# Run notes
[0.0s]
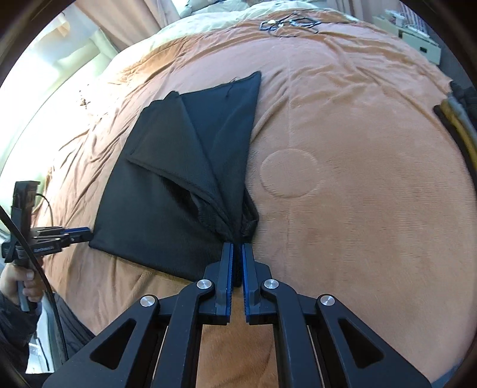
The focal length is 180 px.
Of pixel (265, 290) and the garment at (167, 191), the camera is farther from the garment at (167, 191).
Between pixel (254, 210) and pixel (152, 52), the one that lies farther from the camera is pixel (152, 52).
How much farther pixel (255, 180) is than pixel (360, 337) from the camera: 14 cm.
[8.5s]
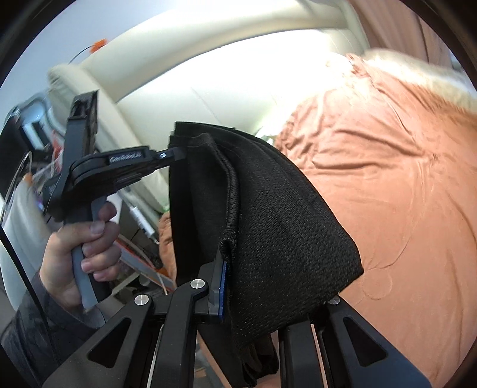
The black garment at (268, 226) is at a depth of 9 cm.
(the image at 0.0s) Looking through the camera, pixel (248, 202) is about 17 cm away.
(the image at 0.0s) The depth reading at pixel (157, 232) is 19 cm.
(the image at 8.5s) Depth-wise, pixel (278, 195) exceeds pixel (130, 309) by 4 cm.
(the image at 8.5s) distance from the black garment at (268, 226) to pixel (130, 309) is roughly 7 cm
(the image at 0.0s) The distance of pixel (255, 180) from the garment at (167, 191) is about 10 cm.
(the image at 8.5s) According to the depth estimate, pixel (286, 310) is 6 cm from the camera.
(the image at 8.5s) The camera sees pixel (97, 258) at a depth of 13 cm.
